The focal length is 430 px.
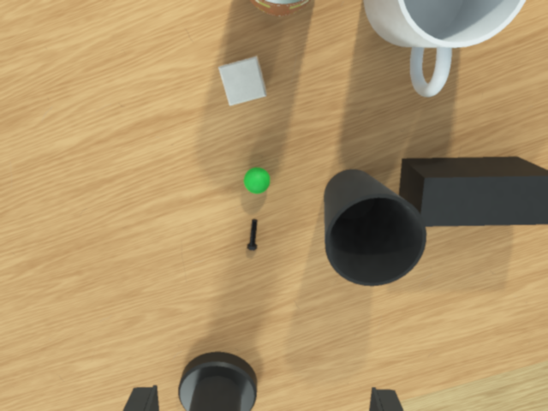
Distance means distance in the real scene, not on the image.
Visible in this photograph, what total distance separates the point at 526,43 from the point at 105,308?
0.489 metres

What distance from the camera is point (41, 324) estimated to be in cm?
48.1

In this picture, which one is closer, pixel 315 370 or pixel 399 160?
pixel 399 160

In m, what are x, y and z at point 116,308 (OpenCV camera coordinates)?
(-0.173, 0.113, 0.474)

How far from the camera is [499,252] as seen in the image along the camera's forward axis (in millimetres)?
452

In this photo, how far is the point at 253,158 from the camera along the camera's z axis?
1.367ft

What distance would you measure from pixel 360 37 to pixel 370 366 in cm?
35.8

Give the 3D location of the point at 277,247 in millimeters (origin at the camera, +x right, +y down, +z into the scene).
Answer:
(4, 44, 449)

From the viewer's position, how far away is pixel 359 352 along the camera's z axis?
495 mm

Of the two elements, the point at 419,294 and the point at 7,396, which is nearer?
the point at 419,294

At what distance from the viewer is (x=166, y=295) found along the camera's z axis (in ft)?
1.537

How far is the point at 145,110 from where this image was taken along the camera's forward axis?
1.314 ft

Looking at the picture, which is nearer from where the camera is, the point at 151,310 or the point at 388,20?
the point at 388,20

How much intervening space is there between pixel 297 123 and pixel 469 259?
0.760 feet

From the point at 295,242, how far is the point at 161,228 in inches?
5.44

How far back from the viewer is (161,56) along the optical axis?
38.4 cm

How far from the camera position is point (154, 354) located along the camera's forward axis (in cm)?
49.5
